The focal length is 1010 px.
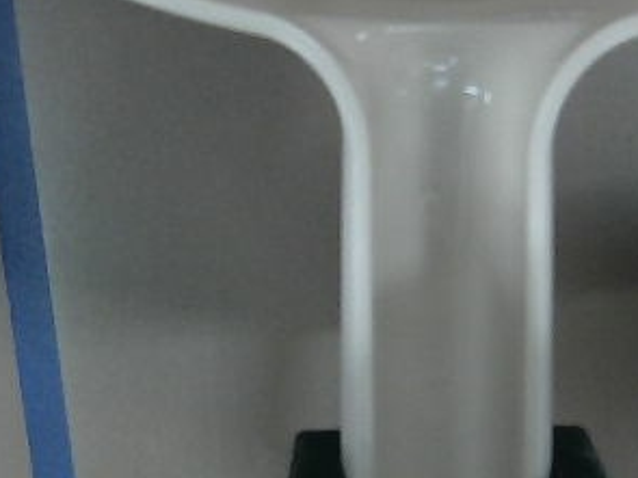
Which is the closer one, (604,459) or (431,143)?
(431,143)

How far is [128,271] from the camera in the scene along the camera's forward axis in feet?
0.74

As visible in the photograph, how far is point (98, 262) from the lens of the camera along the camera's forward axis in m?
0.23

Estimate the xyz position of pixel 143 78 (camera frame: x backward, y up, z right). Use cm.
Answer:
(-21.6, 3.4, -3.7)

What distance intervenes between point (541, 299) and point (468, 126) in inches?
1.14

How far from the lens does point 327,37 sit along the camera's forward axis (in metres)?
0.16

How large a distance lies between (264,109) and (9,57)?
55 mm

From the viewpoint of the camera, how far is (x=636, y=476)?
0.23m

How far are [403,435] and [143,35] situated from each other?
10.6cm

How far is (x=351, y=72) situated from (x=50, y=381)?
0.379 feet

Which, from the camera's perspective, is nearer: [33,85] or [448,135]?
[448,135]

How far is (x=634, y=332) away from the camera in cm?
22.2

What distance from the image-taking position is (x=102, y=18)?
8.42 inches

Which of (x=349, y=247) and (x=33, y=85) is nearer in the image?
(x=349, y=247)

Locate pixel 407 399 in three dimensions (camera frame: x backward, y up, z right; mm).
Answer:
(-156, -25, 14)

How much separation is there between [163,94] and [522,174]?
9.1cm

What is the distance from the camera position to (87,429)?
234mm

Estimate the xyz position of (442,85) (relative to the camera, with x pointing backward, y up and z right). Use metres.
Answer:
(-0.156, 0.024, 0.019)

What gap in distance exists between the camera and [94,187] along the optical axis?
22.2 cm

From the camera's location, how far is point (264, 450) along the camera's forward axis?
0.23m
